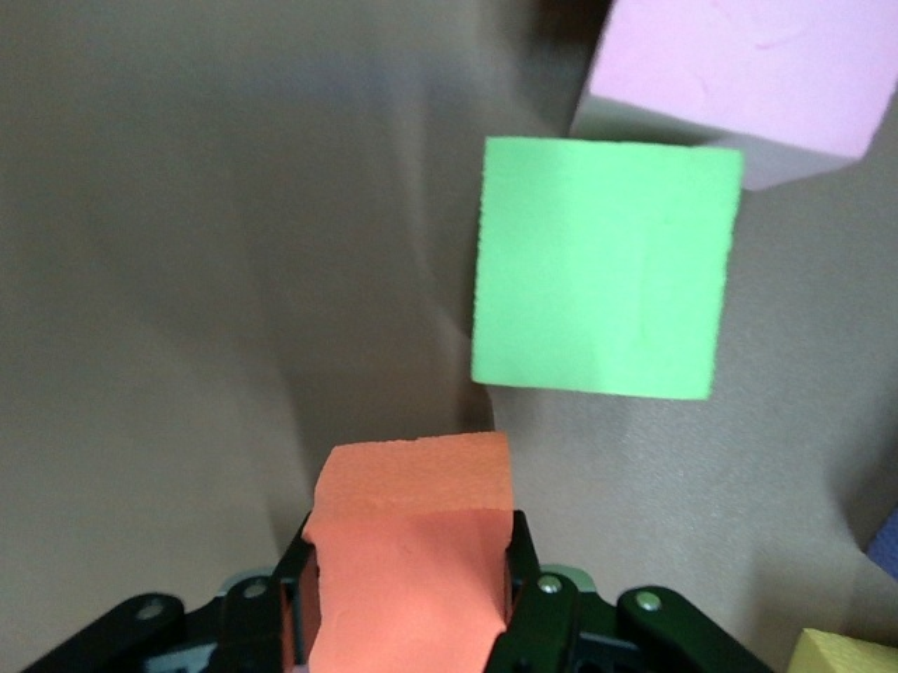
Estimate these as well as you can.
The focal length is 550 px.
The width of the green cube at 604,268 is 59 millimeters.
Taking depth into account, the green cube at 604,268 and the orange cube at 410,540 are 81 millimeters apart.
